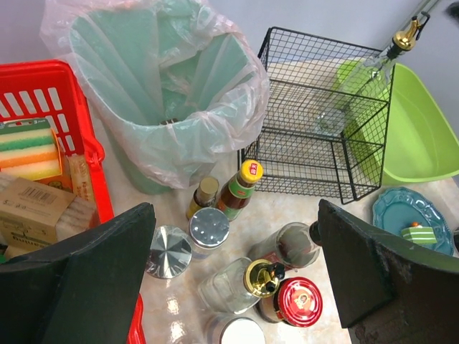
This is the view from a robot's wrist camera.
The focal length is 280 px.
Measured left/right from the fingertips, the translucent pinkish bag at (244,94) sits 1 cm right.
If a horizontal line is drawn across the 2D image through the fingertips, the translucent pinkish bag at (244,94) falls above it.
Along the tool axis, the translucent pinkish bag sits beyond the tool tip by 23 cm.
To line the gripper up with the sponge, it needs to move 29 cm left.
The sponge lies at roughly 39 cm from the camera.
